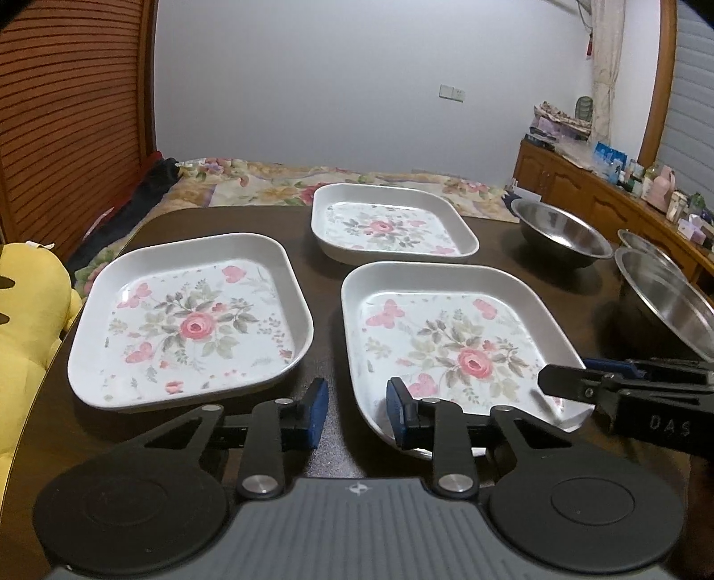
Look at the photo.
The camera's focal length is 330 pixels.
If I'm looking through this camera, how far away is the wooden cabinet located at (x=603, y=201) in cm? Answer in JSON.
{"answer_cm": 122.0}

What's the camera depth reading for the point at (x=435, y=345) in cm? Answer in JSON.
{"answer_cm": 19.3}

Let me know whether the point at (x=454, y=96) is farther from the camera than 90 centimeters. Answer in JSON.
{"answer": true}

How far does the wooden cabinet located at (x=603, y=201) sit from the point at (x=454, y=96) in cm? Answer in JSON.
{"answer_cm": 107.3}

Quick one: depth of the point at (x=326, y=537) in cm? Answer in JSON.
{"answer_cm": 4.6}

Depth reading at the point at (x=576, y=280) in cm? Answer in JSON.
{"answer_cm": 29.2}

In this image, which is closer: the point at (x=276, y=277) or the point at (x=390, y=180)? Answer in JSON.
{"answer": "point at (x=276, y=277)"}

